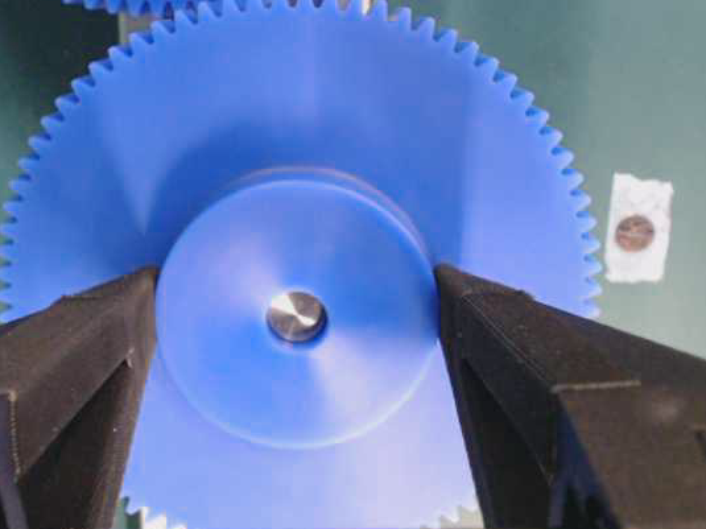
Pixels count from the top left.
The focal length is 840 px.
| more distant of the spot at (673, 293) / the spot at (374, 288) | spot at (673, 293) |
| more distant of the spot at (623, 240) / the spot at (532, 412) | spot at (623, 240) |
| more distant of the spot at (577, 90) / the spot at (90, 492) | spot at (577, 90) |
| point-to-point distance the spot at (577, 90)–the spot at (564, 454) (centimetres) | 16.0 |
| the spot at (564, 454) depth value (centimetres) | 9.2 |
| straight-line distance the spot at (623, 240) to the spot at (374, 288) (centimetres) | 11.7 |
